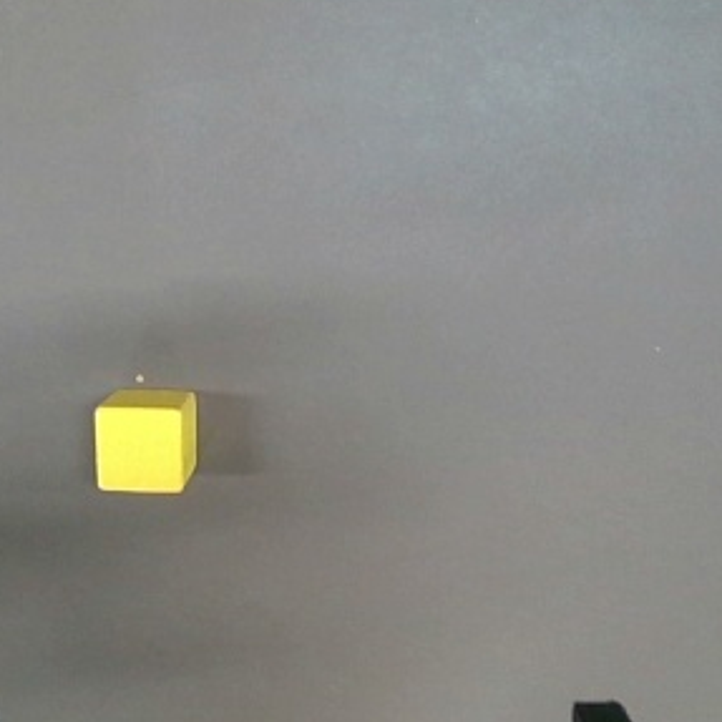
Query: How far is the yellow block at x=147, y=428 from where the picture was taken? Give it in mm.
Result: Somewhere near 540 mm.
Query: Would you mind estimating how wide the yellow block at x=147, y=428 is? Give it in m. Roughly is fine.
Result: roughly 0.05 m
